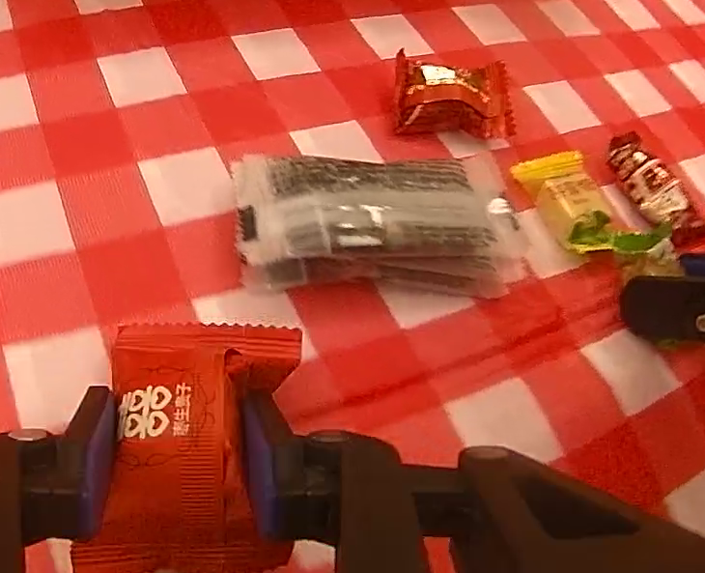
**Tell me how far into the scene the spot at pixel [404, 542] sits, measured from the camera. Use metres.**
roughly 0.077 metres

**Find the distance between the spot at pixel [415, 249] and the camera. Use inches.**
roughly 8.2 inches

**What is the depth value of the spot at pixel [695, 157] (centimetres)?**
roughly 30.0 centimetres

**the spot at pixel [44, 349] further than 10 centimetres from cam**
yes

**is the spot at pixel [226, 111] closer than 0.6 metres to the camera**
yes

